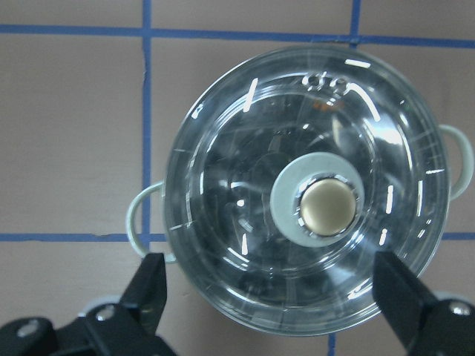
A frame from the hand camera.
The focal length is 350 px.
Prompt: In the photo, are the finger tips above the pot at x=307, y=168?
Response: No.

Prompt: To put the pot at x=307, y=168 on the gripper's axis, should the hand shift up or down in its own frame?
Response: Move up.

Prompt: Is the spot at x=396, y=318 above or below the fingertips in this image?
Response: The spot at x=396, y=318 appears below the fingertips in the image.

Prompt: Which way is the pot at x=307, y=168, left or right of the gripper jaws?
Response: From what I can see, right.

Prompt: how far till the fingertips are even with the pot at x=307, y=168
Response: 0.088 metres along the approach axis.

